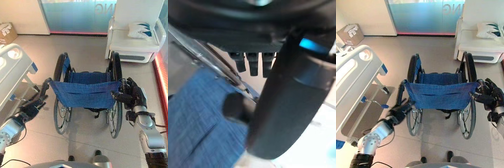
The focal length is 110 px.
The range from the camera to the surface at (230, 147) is 9 inches.
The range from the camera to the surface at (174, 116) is 14 inches.
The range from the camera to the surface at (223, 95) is 12 inches.
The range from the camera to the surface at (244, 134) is 9 inches.
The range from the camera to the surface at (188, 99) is 15 inches.
